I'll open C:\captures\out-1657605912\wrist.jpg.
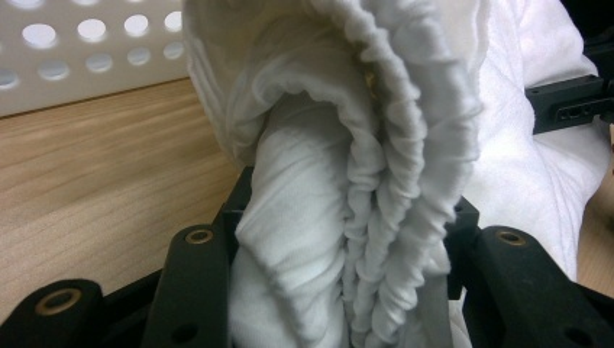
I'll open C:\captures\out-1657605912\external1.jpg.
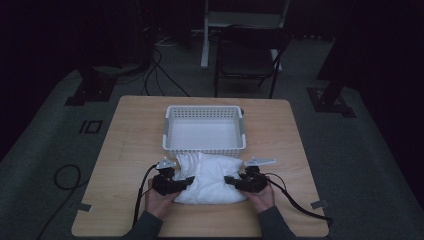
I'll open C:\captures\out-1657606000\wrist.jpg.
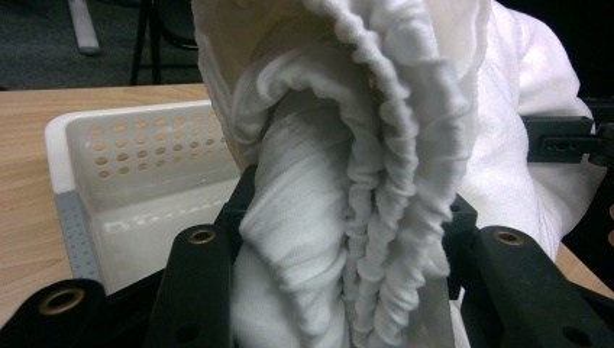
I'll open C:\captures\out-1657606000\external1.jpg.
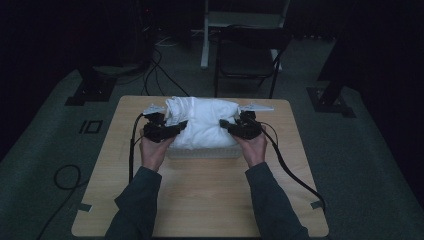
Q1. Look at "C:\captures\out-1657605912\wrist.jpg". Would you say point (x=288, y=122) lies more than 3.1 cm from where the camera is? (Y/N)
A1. Y

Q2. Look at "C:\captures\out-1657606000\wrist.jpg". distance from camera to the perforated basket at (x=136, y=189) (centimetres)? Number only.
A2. 28.1

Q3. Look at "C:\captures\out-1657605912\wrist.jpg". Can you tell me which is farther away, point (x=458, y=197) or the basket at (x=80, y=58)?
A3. basket at (x=80, y=58)

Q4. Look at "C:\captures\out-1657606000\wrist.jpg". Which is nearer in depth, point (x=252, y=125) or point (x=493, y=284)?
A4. point (x=493, y=284)

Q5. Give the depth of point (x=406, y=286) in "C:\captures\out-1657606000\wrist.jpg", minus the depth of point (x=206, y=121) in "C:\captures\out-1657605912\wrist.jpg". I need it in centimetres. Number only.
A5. -8.7

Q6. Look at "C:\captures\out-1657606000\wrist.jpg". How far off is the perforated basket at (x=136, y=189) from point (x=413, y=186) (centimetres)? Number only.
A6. 27.9

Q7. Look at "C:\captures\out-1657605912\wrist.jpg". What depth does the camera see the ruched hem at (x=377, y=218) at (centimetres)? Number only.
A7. 7.1

